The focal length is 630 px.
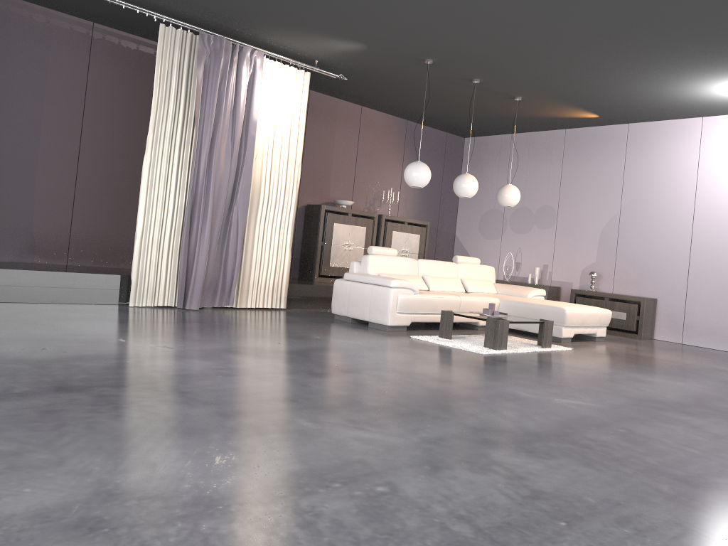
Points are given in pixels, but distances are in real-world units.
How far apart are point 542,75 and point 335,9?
268 centimetres

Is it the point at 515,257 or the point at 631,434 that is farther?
the point at 515,257

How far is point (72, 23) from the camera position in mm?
6826

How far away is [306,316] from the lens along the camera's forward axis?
7035mm

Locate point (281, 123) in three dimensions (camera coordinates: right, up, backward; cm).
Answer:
(-95, 137, -730)

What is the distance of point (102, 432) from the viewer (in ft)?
7.70

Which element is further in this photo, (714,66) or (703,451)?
(714,66)

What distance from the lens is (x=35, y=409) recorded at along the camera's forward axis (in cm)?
255

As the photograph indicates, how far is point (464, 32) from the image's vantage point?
6127 mm

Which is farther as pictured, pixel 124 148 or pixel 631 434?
pixel 124 148

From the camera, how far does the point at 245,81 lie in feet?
22.3

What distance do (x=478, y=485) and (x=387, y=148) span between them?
8186 mm

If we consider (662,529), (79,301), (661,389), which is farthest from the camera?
(79,301)

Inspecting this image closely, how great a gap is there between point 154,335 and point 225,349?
66 centimetres

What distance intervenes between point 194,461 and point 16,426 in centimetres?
73

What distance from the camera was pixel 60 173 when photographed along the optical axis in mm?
6820

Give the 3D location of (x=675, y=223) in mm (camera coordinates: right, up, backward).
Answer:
(4171, 245, -8445)

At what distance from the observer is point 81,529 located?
1.59 meters

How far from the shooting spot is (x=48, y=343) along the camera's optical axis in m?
3.97

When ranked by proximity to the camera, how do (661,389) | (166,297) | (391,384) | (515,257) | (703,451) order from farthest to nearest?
(515,257), (166,297), (661,389), (391,384), (703,451)

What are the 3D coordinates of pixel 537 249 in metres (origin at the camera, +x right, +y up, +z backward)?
(2.74, -0.12, -9.98)

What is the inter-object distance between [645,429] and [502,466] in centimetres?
127

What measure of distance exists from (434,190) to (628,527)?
904 cm
